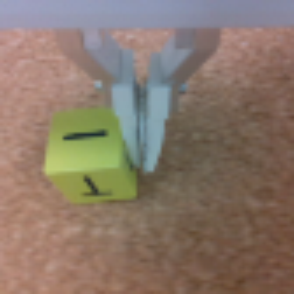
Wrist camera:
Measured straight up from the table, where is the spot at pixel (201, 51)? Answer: 0.032 metres.
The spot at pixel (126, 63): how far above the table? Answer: 0.016 metres.
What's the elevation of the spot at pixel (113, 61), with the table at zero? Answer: 0.027 metres.
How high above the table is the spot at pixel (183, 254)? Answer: 0.000 metres.
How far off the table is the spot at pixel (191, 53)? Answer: 0.031 metres.
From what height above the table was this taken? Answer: 0.166 metres.
